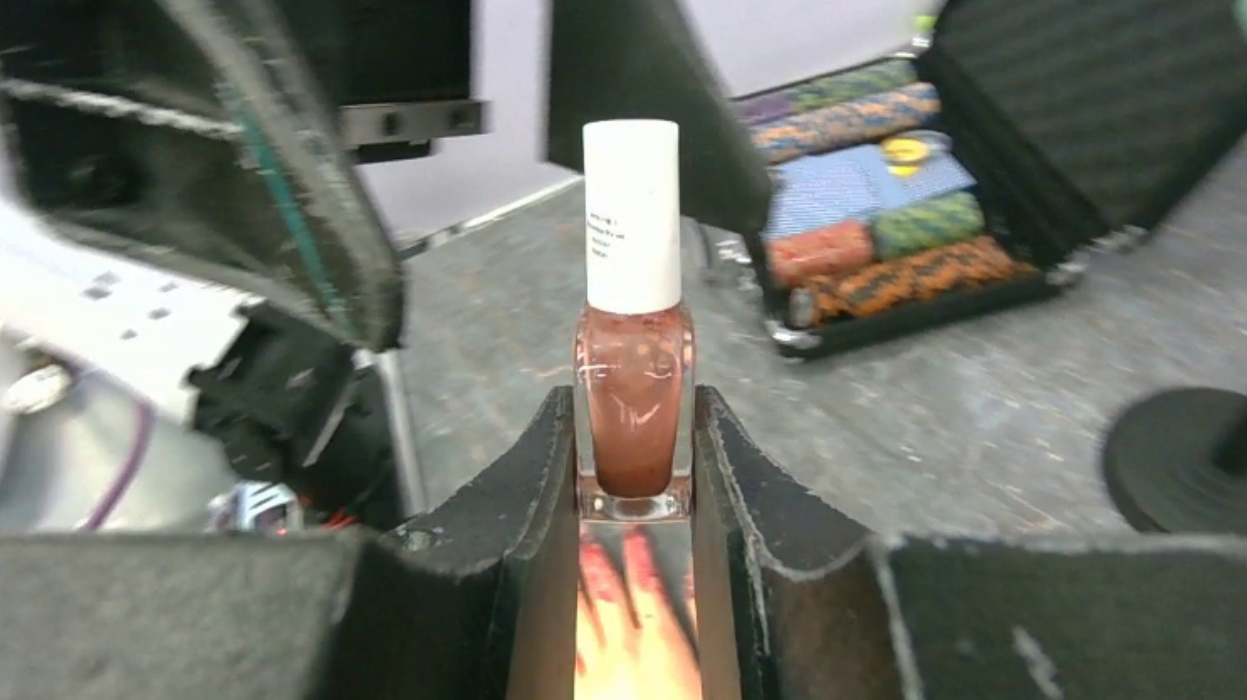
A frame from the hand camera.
[request] Fingers open to 29 mm. Is the small brownish polish bottle too wide for them? Yes or no?
[reply] no
[request] In this photo, which way must the small brownish polish bottle travel vertically to reach the white cap at pixel [628, 146]: up or down?
[reply] up
[request] Is the white cap at pixel [628, 146] over 30 mm wide? Yes or no?
[reply] no
